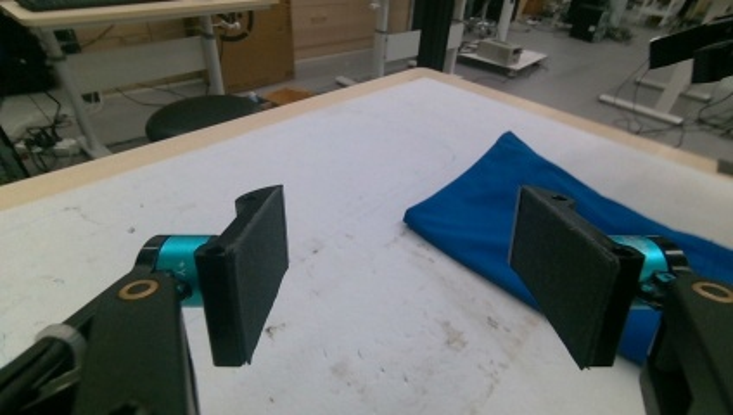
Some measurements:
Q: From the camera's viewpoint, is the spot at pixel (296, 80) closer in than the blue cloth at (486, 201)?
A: No
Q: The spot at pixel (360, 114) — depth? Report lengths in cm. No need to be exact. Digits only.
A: 50
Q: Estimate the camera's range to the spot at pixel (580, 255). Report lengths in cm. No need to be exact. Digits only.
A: 8
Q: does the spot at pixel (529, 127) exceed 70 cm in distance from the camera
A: No
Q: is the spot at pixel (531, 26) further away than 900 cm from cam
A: No
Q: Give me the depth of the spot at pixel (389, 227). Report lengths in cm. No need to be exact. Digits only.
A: 32
